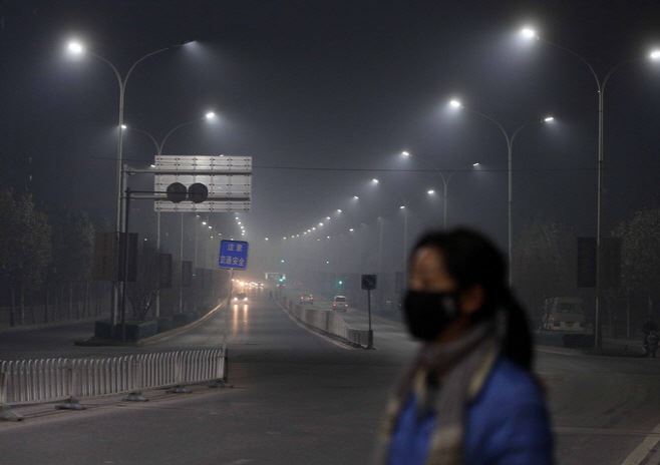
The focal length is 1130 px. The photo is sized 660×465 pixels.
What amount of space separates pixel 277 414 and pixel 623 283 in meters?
48.3

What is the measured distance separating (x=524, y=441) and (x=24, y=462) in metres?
11.2

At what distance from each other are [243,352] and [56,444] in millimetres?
29312

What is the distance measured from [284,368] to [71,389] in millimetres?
14681

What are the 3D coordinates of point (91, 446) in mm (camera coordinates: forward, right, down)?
(14484, -3049, 2741)

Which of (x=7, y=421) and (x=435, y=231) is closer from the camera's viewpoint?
(x=435, y=231)

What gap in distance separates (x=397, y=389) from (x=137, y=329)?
165 ft

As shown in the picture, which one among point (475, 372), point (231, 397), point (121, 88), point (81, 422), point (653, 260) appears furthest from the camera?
point (653, 260)

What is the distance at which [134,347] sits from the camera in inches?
1891

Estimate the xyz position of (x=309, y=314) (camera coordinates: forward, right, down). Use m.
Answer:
(78.31, -1.42, 5.66)

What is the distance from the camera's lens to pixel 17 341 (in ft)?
169

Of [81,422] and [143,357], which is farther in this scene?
[143,357]

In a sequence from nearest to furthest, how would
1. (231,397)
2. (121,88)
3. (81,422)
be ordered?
1. (81,422)
2. (231,397)
3. (121,88)

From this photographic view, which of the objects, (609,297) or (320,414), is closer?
(320,414)

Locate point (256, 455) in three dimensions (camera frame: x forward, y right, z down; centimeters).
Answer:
(1380, -90, 272)

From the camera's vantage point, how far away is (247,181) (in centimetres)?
4112

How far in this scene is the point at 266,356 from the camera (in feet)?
135

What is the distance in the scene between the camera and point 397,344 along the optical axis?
55.1m

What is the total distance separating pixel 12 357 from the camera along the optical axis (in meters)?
37.2

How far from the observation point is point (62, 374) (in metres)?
19.4

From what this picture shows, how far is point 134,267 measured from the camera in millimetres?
52812

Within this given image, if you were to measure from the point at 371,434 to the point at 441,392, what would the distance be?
14079 millimetres

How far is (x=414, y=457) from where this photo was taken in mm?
2865
